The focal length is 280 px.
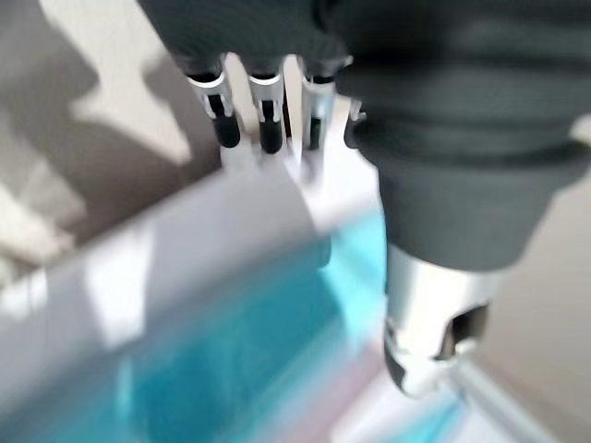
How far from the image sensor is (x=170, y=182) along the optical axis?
2.188 ft

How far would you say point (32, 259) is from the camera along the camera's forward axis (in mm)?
585

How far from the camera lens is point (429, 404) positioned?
274 mm
